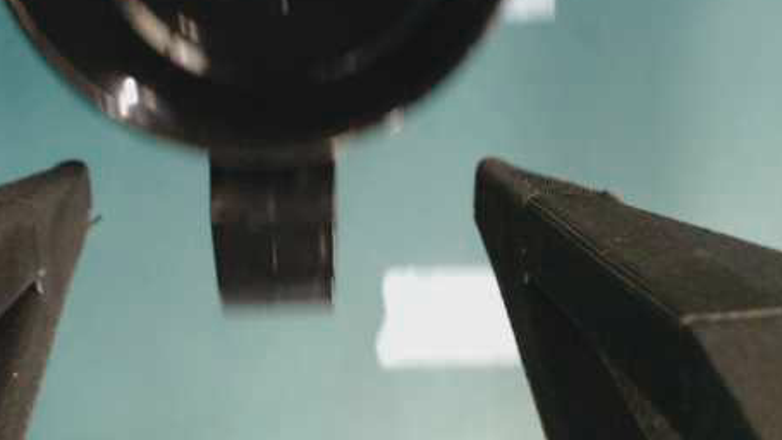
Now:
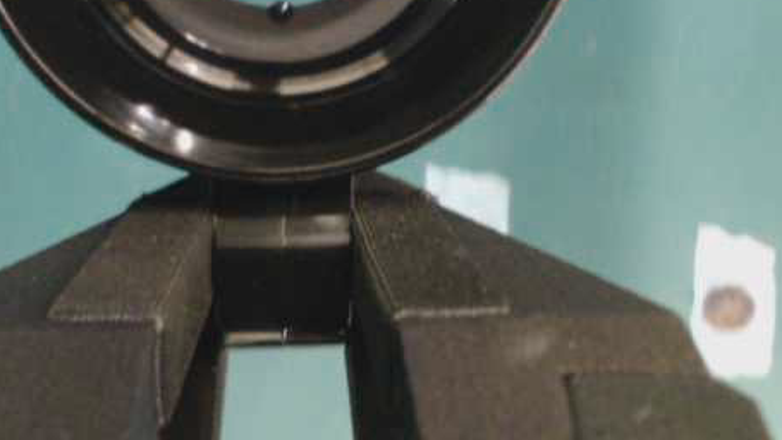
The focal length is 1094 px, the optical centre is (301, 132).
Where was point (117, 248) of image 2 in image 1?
on the gripper
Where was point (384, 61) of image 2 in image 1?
moved
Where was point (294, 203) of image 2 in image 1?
moved
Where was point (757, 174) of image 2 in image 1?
out of view
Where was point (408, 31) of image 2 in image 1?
moved
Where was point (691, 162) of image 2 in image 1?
out of view
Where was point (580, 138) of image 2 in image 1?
out of view
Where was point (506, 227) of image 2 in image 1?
out of view
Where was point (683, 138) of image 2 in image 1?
out of view
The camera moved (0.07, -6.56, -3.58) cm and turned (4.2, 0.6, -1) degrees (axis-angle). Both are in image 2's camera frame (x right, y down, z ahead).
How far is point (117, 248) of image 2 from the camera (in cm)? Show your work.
Match in image 1: it moves with the camera, so can't triangulate
Estimated depth ≈ 11.0 cm
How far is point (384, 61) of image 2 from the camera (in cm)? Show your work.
Match in image 1: it moved, so can't triangulate
Estimated depth ≈ 14.1 cm
